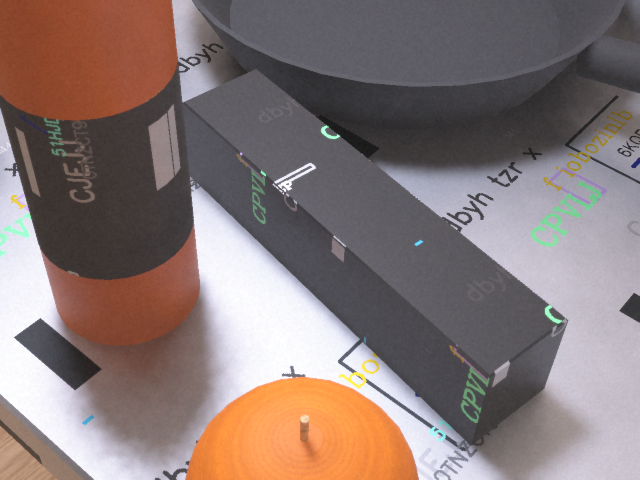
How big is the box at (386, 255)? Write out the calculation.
True span ≈ 18.9 cm
Opposite edges: (213, 88), (533, 396)
Apparent span = √((533 − 213)² + (396 − 88)²) = 444 px
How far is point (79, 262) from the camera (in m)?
0.338
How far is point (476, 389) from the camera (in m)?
0.324
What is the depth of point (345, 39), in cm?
51.3
